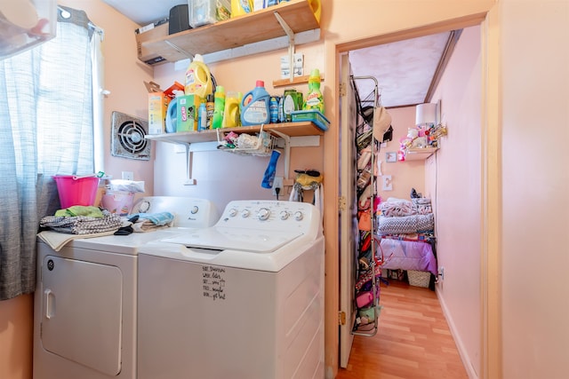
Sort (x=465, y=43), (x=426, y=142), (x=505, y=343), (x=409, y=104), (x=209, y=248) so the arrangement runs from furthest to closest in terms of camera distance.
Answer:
(x=409, y=104) → (x=426, y=142) → (x=465, y=43) → (x=505, y=343) → (x=209, y=248)

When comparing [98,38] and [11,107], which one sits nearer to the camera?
[11,107]

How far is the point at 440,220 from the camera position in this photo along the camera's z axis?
113 inches

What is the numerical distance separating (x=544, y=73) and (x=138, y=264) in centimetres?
170

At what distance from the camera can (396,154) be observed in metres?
4.45

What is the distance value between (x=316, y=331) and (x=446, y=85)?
265 centimetres

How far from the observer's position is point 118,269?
1094 mm

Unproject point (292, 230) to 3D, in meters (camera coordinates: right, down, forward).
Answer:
(0.04, 0.22, 1.33)

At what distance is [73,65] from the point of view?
1.57m

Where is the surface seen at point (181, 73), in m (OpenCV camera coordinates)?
(-0.84, -0.95, 2.06)

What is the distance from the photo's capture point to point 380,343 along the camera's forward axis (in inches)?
80.0

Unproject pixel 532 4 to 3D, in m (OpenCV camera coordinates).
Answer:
(0.94, -0.70, 0.96)

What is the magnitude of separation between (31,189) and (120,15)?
144 cm

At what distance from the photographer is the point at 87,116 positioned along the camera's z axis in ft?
5.49

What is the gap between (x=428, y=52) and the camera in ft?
8.55

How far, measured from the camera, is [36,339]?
53.6 inches

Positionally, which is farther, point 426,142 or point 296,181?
point 426,142

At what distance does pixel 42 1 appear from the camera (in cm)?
110

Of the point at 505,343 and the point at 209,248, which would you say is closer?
the point at 209,248

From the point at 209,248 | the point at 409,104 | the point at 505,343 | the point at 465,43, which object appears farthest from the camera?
the point at 409,104

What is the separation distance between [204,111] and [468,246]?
6.65 ft

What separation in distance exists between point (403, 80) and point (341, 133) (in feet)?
7.36

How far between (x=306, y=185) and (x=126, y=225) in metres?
1.07
